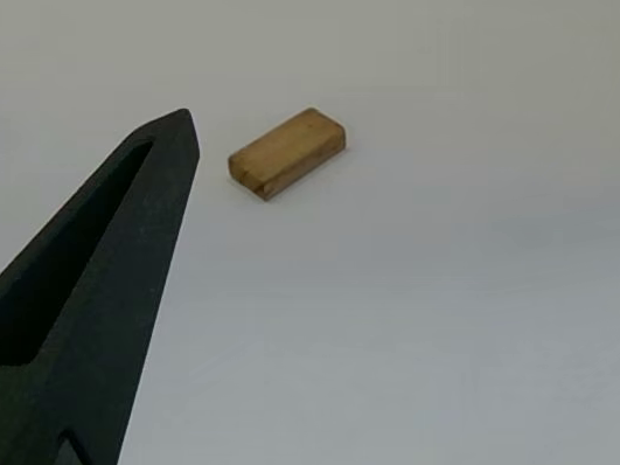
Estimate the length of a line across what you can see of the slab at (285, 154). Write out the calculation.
Real size ≈ 6.2 cm
Edge pixels: (239, 184), (336, 122)
Apparent size = √((336 − 239)² + (184 − 122)²) = 115 px
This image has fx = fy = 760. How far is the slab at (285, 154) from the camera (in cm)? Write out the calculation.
Depth = focal length × real size / apparent size = 760 × 6.2 / 115 = 41.0 cm
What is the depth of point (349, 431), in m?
0.29
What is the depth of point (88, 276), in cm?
8.7
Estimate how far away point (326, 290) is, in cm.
34.0
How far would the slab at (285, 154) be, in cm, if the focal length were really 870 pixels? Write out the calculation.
Depth = focal length × real size / apparent size = 870 × 6.2 / 115 = 46.9 cm
